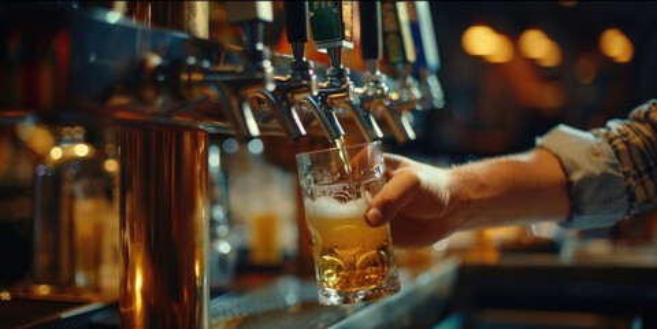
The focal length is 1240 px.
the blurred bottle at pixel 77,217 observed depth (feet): 5.2
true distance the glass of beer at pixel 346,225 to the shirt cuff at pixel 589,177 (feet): 1.3
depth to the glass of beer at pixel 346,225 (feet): 3.6
